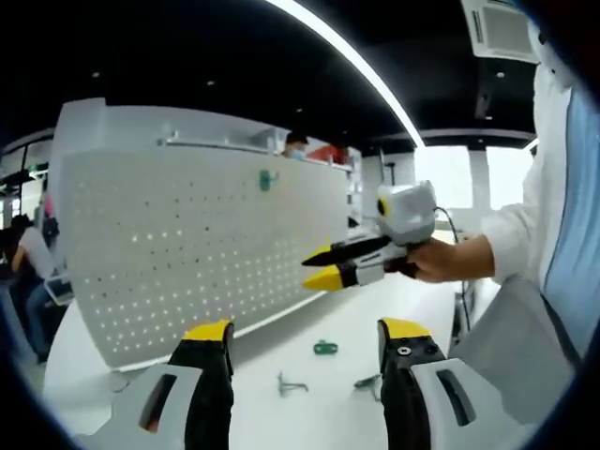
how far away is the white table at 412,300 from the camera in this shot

46.5 centimetres

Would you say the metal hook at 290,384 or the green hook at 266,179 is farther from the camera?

the green hook

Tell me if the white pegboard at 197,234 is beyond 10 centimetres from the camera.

yes

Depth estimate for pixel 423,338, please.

7.3 centimetres

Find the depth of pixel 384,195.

22.8 centimetres

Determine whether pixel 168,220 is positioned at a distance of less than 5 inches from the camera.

no

